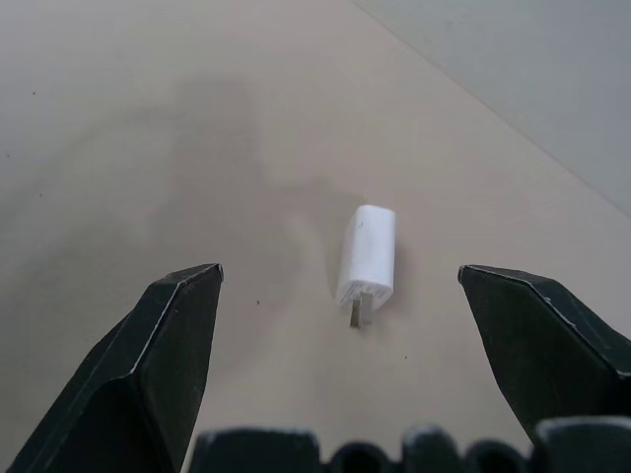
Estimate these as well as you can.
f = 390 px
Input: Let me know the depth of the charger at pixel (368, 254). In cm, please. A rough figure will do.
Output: 21 centimetres
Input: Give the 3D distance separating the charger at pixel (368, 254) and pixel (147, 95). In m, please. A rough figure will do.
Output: 0.19 metres
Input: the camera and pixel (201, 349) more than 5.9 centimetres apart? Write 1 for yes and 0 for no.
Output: 1
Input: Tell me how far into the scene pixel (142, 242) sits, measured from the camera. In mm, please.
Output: 218 millimetres
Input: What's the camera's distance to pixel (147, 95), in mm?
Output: 271 millimetres
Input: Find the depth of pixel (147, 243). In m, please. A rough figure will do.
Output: 0.22 metres
